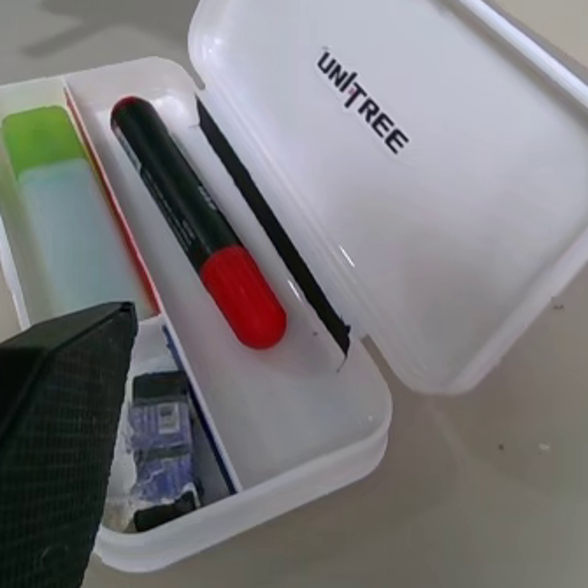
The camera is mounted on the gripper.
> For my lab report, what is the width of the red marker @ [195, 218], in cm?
1.9 cm
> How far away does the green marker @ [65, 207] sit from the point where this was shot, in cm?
25.8 cm
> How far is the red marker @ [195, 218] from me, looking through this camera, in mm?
253 mm
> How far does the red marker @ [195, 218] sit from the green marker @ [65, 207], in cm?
4.9 cm
